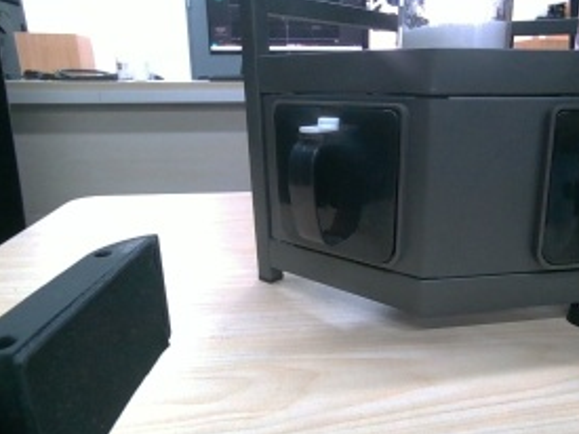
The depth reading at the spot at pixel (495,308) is 0.15 m.
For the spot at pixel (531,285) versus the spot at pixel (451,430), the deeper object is the spot at pixel (531,285).
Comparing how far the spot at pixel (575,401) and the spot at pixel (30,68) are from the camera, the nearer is the spot at pixel (575,401).
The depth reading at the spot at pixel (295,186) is 0.15 m.
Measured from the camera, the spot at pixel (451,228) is 0.14 m away.
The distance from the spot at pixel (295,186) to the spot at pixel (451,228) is 0.05 m.
